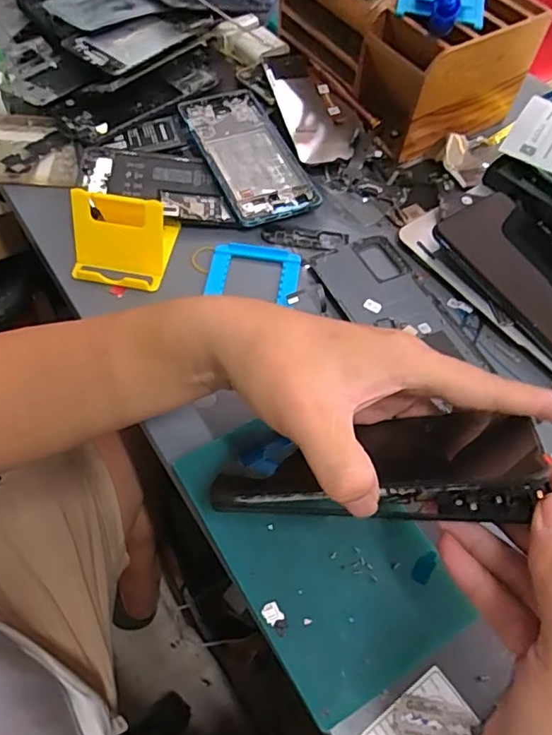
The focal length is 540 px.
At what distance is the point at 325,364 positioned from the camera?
254mm

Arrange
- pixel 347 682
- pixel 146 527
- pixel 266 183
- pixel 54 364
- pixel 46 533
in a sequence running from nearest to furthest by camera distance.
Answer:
pixel 347 682, pixel 54 364, pixel 266 183, pixel 46 533, pixel 146 527

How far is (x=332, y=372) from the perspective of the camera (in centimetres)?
25.3

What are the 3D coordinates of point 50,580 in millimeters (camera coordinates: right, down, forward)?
(-222, 210, 520)

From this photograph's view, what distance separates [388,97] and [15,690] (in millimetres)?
561

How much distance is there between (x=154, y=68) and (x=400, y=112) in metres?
0.234

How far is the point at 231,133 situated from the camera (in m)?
0.506

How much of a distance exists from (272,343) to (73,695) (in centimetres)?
35.8

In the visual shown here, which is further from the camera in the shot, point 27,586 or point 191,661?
point 191,661

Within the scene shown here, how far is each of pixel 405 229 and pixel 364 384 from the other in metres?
0.252

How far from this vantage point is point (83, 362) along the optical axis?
1.026 feet

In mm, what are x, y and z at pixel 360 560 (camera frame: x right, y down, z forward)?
(48, 110, 311)

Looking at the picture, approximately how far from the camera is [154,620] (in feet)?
3.108

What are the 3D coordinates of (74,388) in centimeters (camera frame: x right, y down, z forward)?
(-11.9, 1.3, 31.5)

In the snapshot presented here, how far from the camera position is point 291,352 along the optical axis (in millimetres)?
254

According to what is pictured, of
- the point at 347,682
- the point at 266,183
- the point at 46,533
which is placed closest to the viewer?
the point at 347,682

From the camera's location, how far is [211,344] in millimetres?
272

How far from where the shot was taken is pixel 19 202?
1.555 feet

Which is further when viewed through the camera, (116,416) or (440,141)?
(440,141)

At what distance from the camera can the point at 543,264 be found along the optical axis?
1.510ft

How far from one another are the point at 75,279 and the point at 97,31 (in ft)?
0.879

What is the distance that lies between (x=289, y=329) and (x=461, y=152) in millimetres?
351

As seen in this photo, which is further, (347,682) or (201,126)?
(201,126)
